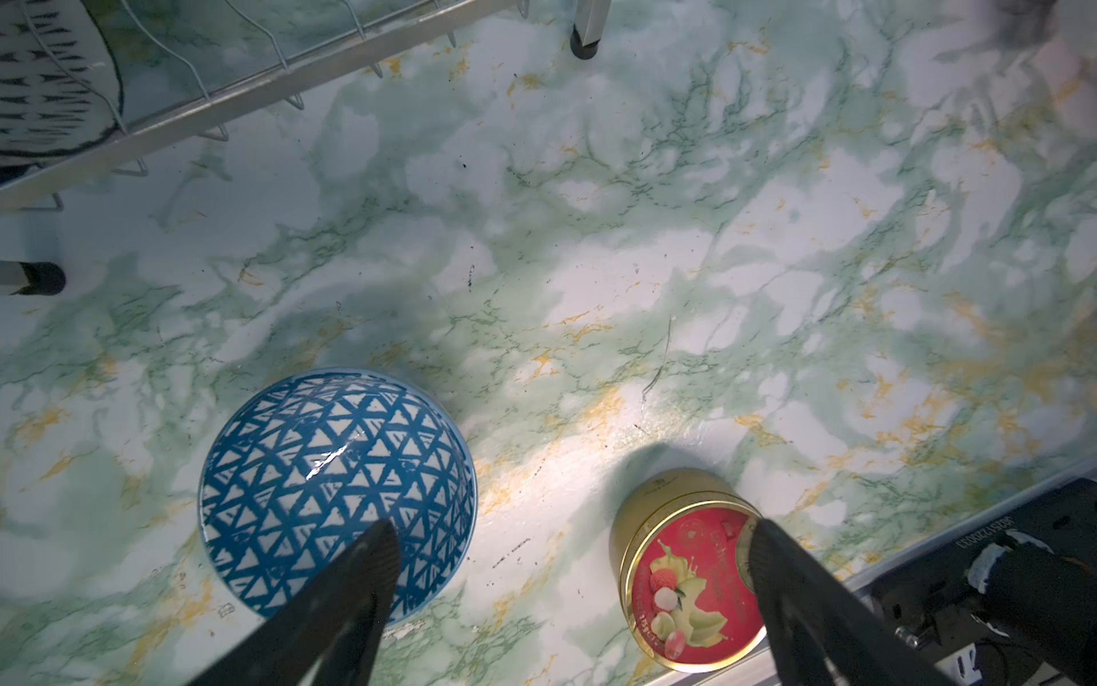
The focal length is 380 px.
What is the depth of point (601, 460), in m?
0.245
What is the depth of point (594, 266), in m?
0.233
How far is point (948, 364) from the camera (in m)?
0.274
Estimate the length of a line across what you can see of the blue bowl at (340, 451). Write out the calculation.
True span ≈ 12.0 cm
Edge pixels: (200, 486), (477, 502)
Span in the image = √((477 − 200)² + (502 − 486)²) = 277 px
